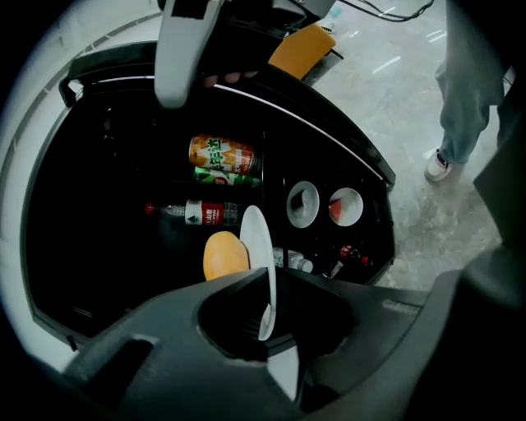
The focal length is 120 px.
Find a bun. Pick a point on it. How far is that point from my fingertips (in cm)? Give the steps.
Where the fingertips would meet: at (272, 266), depth ≈ 11.0 cm
Bun: at (224, 255), depth ≈ 12.5 cm
Ahead = object depth − fingertip depth = 12.5 − 11.0 = 1.5 cm
Right of the fingertips ≈ -5.0 cm
Down from the fingertips ≈ -0.4 cm
Total distance = √(ahead² + right² + down²) = √(1.5² + (-5.0)² + (-0.4)²) = 5.2 cm
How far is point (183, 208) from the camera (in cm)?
26.4
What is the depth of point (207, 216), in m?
0.28
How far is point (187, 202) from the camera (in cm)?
26.5
